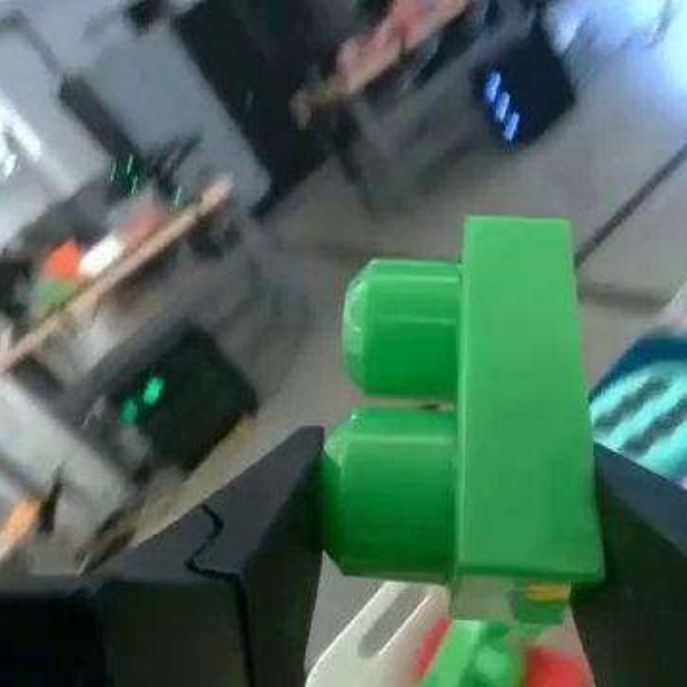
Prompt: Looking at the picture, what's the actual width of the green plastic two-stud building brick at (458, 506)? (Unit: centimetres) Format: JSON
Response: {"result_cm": 3.7}

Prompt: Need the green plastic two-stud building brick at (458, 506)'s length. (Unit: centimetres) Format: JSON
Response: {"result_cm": 5.6}

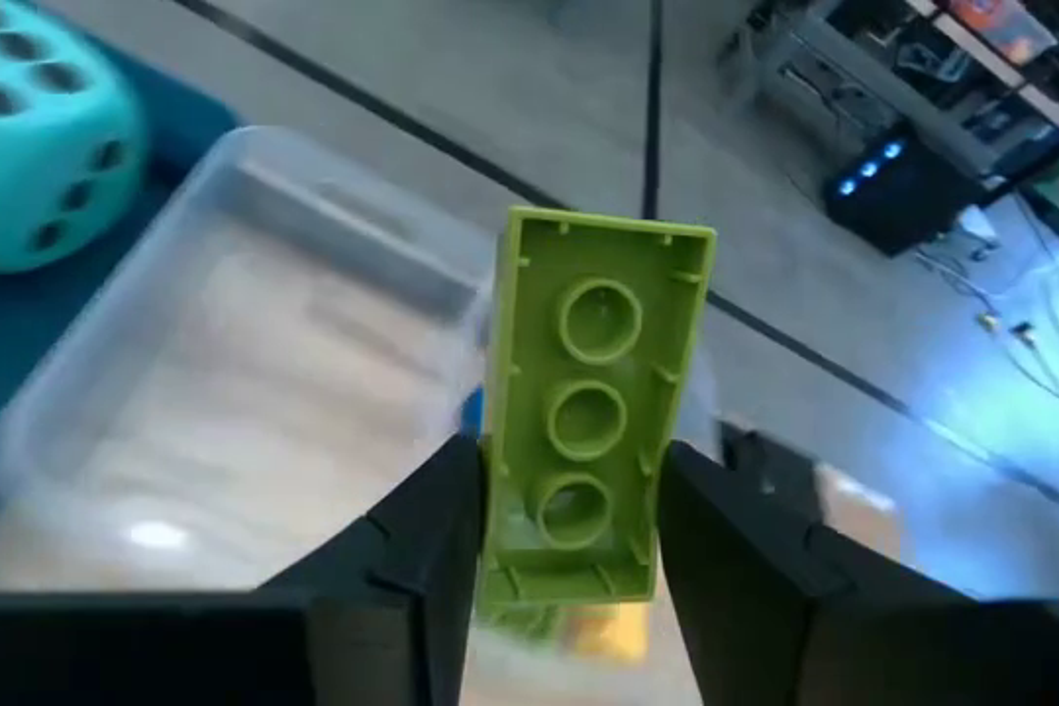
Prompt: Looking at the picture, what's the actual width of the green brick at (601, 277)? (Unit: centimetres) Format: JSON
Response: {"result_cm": 3.1}

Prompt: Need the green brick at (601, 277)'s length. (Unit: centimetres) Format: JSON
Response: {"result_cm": 6.4}

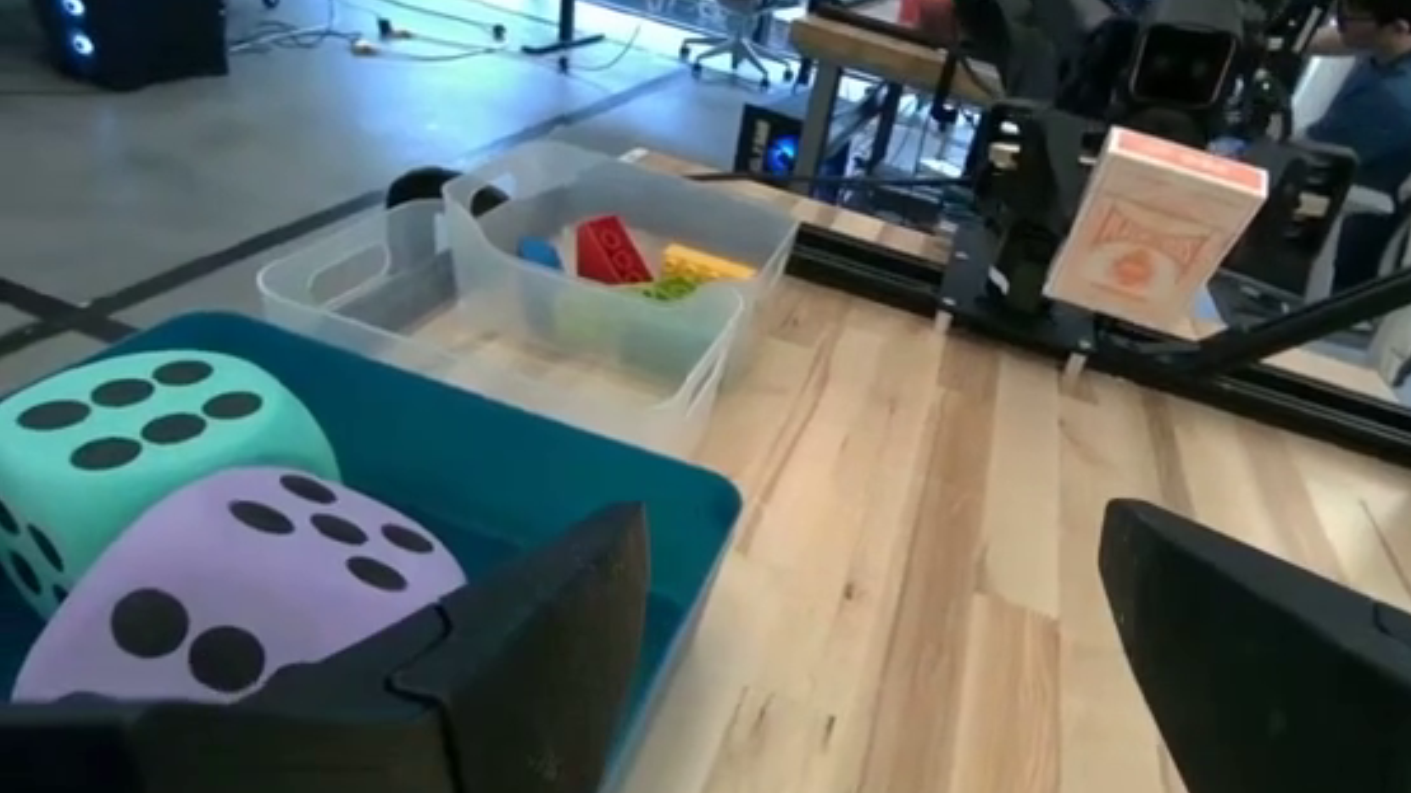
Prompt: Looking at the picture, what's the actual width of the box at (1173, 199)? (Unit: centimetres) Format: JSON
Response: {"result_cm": 6.5}

